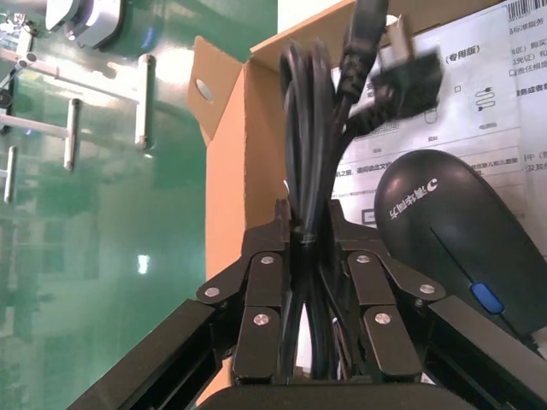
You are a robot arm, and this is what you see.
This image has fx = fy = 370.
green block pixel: Not found.
mouse position in the image: (467,240)
